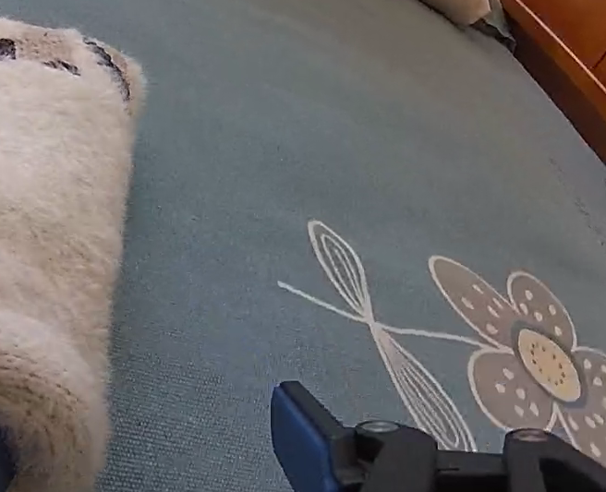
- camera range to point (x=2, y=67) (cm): 17.3
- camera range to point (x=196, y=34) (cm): 37.7
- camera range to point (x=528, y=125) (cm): 64.8
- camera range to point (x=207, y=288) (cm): 23.7
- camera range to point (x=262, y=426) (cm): 20.8
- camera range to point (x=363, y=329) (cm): 27.2
